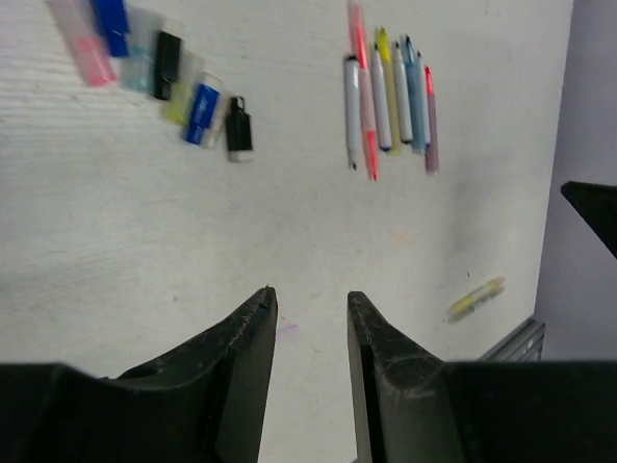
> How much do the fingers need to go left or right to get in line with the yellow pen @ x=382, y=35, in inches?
2.0 right
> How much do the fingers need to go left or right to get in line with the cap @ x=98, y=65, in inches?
4.3 left
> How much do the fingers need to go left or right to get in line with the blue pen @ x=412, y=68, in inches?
3.2 right
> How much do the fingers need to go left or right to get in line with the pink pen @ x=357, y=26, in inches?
1.1 right
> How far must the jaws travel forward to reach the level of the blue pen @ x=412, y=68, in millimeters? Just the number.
282
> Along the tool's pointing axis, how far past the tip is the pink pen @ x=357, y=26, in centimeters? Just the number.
25.3
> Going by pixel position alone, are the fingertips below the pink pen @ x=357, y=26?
yes
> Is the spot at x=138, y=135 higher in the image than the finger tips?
yes
